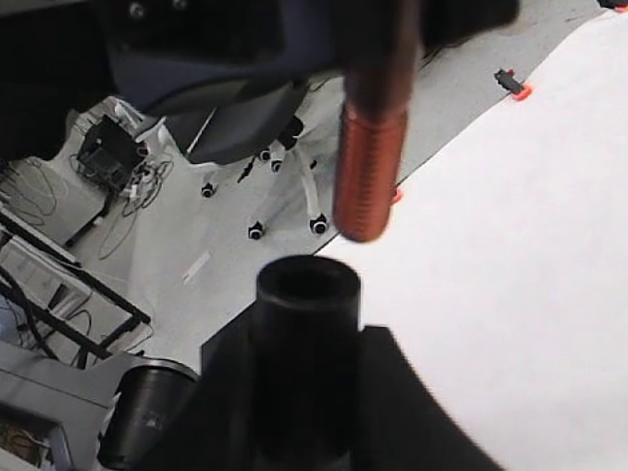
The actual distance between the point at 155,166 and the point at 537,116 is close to 3.60 m.
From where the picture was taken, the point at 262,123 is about 2.08 m away.
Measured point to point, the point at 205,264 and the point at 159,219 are 0.83 m apart.
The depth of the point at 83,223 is 3.88 m.
